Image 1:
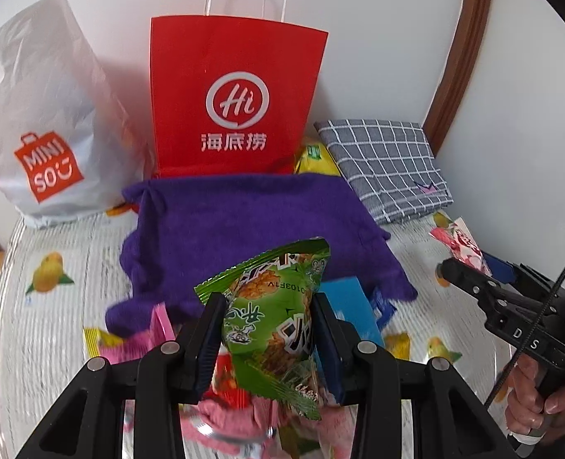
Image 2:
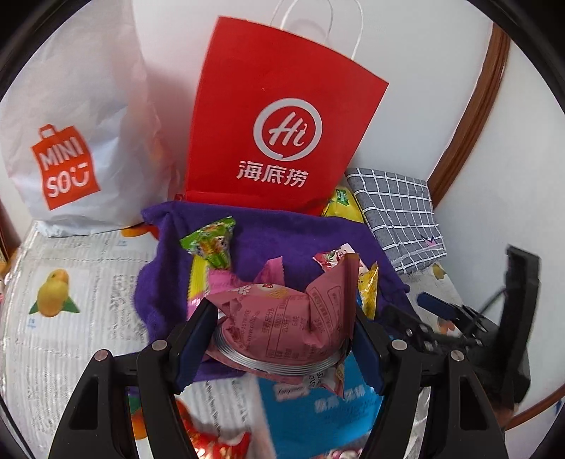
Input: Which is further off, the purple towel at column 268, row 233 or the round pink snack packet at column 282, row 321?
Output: the purple towel
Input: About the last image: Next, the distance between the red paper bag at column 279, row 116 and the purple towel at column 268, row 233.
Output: ~0.165 metres
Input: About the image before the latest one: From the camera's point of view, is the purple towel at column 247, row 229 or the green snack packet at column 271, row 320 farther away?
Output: the purple towel
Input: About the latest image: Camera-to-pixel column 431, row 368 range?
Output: ~0.058 metres
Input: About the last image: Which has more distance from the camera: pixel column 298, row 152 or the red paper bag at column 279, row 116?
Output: pixel column 298, row 152
